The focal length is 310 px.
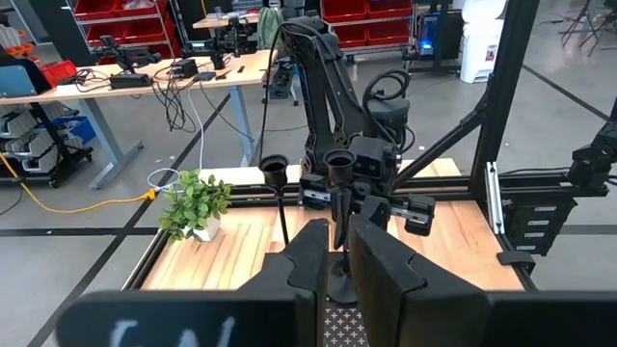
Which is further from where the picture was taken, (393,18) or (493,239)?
(393,18)

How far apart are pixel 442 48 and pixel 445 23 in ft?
0.971

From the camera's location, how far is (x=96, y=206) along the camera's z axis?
2.377 metres

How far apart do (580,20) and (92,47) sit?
23.800 ft

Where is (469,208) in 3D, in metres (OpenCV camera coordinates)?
(0.372, 0.075, 0.727)

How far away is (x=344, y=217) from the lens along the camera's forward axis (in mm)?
407

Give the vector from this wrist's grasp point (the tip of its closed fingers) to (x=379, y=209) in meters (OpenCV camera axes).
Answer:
(0.077, 0.023, 0.288)

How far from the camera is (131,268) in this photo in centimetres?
183.7

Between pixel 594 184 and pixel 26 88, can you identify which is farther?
pixel 26 88

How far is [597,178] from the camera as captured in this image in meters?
0.692

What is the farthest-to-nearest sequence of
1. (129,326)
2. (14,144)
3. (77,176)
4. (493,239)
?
(77,176) → (14,144) → (493,239) → (129,326)

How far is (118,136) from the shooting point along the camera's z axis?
3.405m

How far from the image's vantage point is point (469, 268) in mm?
595

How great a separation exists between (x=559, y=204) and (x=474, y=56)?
3.397m

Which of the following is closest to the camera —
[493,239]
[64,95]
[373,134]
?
[373,134]

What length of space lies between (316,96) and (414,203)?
328 mm

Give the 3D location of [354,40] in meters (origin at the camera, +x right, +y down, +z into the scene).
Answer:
(0.624, -1.963, 4.496)

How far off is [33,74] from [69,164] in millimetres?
981

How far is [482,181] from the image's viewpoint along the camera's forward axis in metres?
0.710

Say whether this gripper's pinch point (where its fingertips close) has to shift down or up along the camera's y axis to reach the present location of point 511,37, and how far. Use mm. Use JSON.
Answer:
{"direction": "up", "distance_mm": 259}

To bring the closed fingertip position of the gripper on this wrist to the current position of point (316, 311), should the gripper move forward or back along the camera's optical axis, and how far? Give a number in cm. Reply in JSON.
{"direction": "back", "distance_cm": 5.0}

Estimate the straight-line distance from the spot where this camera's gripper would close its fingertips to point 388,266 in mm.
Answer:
42

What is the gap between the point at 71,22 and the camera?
14.665 ft

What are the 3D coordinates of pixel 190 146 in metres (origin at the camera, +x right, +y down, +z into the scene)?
(-1.189, -0.302, 3.066)

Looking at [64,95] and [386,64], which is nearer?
[64,95]

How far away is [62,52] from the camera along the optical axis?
4655 millimetres

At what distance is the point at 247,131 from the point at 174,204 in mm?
2033
